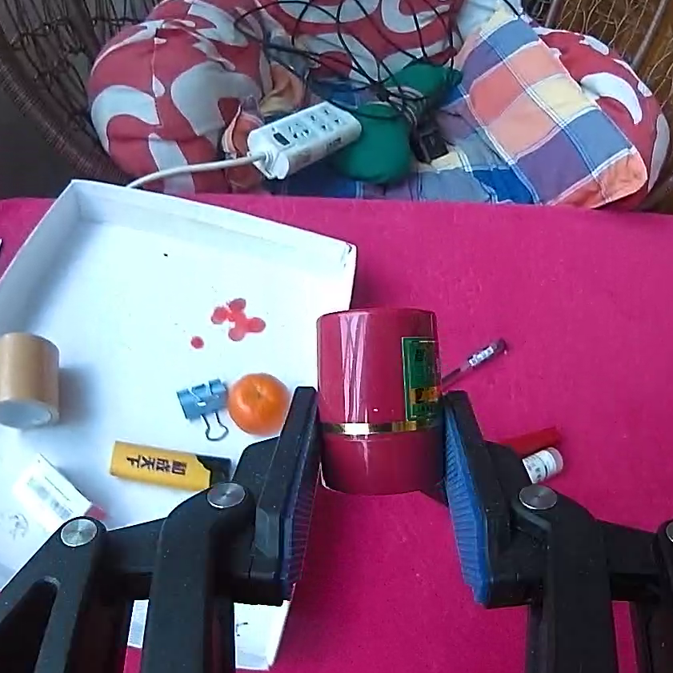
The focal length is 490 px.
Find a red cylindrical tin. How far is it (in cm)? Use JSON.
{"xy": [376, 406], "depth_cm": 10.1}
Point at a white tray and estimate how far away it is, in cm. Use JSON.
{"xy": [215, 238], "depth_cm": 38.6}
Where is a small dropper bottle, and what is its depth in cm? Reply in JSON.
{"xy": [541, 462], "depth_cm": 32.2}
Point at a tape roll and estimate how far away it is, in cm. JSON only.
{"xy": [21, 381], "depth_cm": 24.1}
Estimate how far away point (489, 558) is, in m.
0.070
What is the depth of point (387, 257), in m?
0.433
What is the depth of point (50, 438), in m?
0.266
